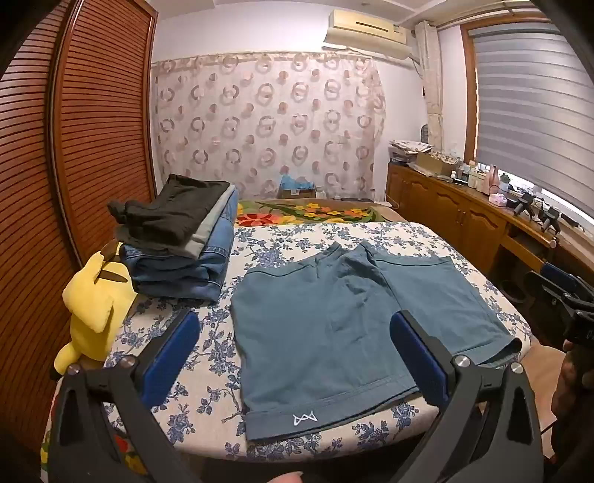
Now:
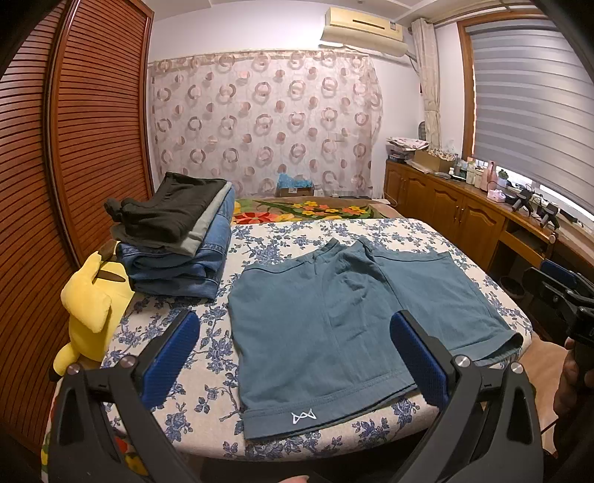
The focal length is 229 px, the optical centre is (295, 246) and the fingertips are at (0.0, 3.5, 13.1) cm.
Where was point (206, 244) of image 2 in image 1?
[209, 247]
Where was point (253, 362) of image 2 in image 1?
[255, 364]
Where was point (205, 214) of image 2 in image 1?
[208, 216]
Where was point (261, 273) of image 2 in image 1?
[263, 276]
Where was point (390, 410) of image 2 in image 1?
[389, 413]
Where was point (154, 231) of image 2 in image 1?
[158, 234]
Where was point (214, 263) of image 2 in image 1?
[217, 265]
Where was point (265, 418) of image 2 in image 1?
[266, 420]
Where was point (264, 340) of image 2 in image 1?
[266, 343]
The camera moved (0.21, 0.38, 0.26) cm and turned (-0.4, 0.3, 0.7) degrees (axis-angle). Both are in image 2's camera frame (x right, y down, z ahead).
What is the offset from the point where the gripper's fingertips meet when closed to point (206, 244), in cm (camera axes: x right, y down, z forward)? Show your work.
Same point in image 1: (209, 247)
Lens distortion: small
With the camera's turn undone = (209, 247) rotated by (0.4, -0.3, -0.7) degrees = (208, 246)
Shift in x = 208 - 206 = 2 px, too small to triangulate
Depth ≈ 31.8 cm
Right of the camera ≈ -13.0 cm
Down from the camera ≈ -0.4 cm
From the fingertips = (right, down, depth) - fingertips = (-13.0, -0.4, 31.8) - (0.0, 3.5, 13.1) = (-13.0, -3.9, 18.7) cm
Would closing now pinch that exact spot? no
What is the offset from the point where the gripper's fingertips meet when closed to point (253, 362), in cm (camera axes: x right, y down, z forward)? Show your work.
Same point in image 1: (255, 364)
Lens distortion: too large to triangulate
Depth ≈ 21.7 cm
Right of the camera ≈ -4.4 cm
Down from the camera ≈ 12.2 cm
From the fingertips = (right, down, depth) - fingertips = (-4.4, 12.2, 21.7) - (0.0, 3.5, 13.1) = (-4.4, 8.7, 8.6) cm
Would closing now pinch that exact spot? no
